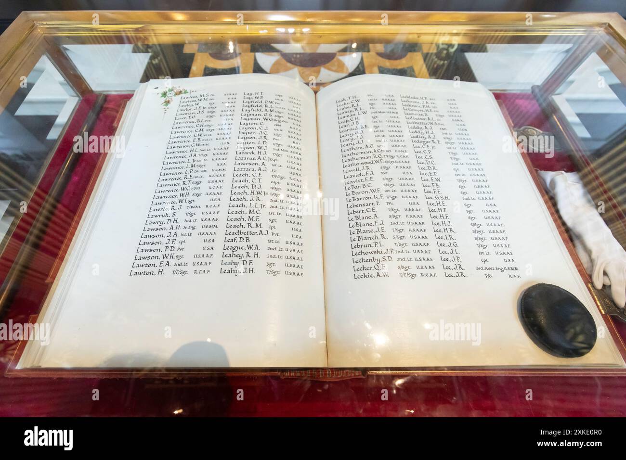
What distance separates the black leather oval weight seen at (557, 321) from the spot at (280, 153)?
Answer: 37.8cm.
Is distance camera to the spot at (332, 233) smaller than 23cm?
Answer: No.
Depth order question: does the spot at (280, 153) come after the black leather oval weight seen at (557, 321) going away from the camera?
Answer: Yes.
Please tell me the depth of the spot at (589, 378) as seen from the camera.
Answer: 40.1cm.
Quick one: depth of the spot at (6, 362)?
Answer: 40.3cm.
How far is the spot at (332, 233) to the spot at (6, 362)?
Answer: 38.1cm.
